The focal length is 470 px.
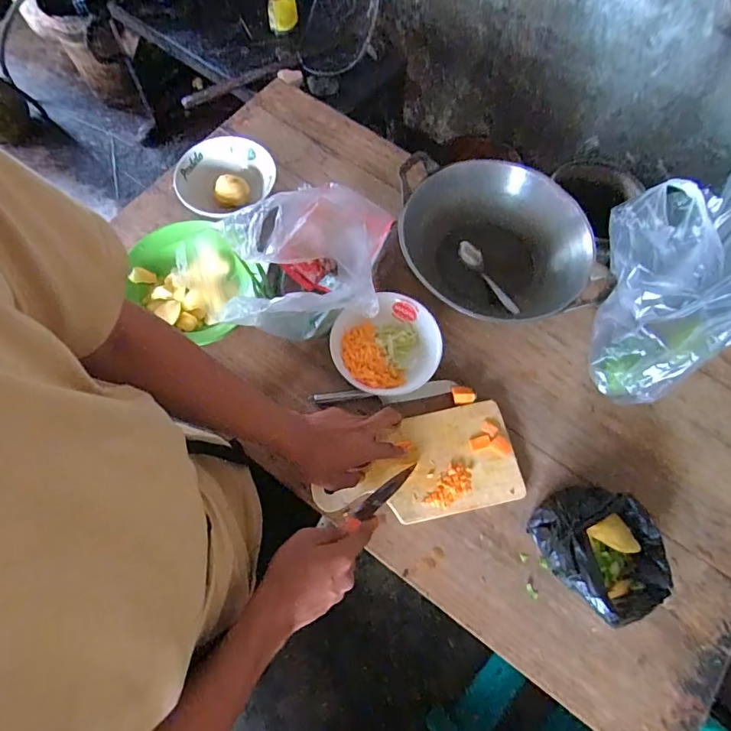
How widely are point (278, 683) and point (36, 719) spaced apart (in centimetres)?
125.0

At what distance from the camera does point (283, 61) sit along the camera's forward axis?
1385mm

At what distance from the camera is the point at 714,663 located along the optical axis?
59.6cm

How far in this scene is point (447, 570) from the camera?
0.617 metres

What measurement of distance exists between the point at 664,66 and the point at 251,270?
1.323 m

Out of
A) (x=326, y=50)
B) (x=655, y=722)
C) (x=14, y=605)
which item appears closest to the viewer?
(x=14, y=605)

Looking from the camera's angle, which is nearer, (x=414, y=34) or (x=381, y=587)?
(x=381, y=587)

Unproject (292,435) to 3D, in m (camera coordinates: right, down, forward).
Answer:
(-0.085, 0.081, 0.542)

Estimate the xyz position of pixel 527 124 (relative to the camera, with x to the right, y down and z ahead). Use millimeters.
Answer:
(572, -853, 1648)

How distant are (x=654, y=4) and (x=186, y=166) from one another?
1246 millimetres

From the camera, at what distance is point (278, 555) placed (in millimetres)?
488

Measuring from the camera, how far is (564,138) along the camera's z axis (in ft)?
5.179

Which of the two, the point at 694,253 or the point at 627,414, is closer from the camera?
the point at 694,253

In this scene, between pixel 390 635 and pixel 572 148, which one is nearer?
pixel 390 635

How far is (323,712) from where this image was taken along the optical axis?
3.913 ft

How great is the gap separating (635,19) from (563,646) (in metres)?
1.497

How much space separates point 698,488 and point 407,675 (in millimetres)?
902

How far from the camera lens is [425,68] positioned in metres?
1.750

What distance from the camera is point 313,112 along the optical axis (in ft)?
3.012

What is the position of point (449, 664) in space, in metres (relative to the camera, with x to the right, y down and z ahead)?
(0.215, 0.769, 1.197)

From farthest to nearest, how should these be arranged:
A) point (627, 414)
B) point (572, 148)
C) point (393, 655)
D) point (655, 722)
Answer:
point (572, 148)
point (393, 655)
point (627, 414)
point (655, 722)

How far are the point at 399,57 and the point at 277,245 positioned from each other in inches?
62.04

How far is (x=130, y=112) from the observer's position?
6.701ft
